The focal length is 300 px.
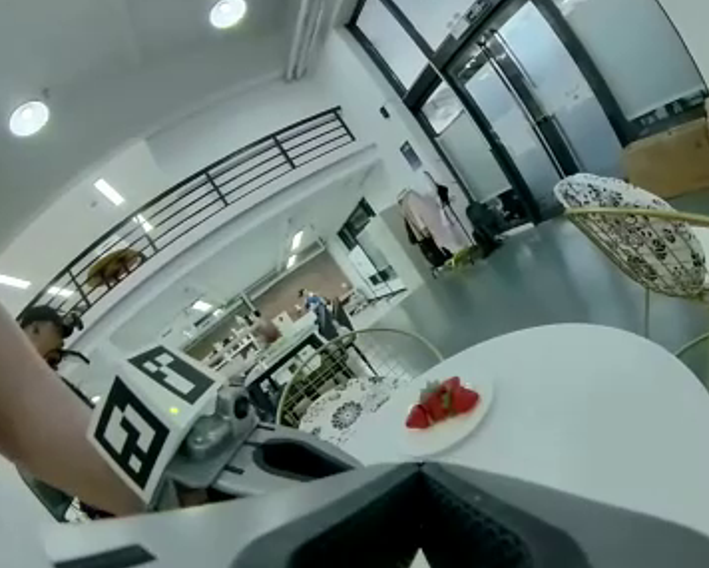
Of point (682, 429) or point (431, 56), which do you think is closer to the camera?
point (682, 429)

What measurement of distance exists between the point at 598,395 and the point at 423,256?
4.890m

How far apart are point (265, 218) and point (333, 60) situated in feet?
9.703

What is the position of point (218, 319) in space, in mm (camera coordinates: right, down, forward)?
(-2274, 551, 4973)

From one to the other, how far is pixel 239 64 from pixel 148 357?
644.6 cm

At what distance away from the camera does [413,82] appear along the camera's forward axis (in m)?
4.161

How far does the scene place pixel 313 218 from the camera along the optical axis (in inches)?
220.78

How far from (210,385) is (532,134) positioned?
4.156 meters

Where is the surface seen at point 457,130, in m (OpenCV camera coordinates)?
(1.401, -2.287, 4.057)

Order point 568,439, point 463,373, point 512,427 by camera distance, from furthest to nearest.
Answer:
point 463,373 > point 512,427 > point 568,439

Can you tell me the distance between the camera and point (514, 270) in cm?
286.0

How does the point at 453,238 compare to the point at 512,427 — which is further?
the point at 453,238

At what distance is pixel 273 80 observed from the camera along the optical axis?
208.96 inches

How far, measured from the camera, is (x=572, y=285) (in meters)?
1.830

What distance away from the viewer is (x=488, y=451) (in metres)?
0.249

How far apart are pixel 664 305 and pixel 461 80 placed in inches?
151.84

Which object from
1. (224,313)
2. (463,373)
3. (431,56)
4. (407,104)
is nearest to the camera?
(463,373)

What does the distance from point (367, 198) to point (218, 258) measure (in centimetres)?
297.4

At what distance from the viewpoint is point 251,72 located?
508.8 cm

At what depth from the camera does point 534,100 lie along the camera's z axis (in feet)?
9.515

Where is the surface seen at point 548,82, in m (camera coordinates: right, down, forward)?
(2.008, -2.346, 2.639)

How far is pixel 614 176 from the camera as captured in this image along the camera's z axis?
252.9cm

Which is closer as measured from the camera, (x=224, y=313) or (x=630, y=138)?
(x=630, y=138)
